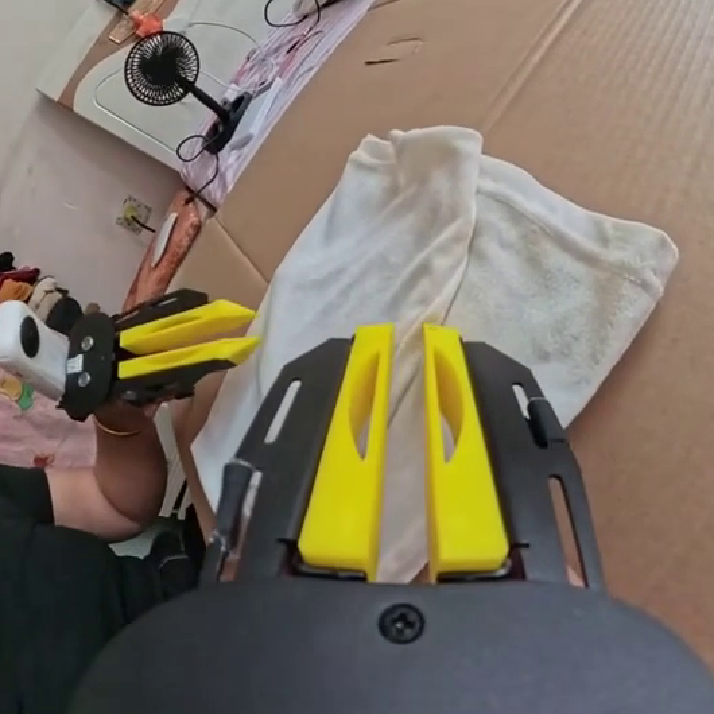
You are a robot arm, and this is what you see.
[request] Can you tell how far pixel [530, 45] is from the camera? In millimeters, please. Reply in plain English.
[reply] Roughly 322 mm from the viewpoint.
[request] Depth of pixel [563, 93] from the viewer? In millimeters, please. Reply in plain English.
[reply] About 276 mm.
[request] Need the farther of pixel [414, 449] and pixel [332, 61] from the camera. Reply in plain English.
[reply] Pixel [332, 61] is deeper.
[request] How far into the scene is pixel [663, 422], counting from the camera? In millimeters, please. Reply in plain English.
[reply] Roughly 175 mm.
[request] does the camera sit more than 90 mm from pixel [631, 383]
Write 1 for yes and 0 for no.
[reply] 1
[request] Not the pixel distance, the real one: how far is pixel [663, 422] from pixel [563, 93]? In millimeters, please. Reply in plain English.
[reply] They're about 315 mm apart.
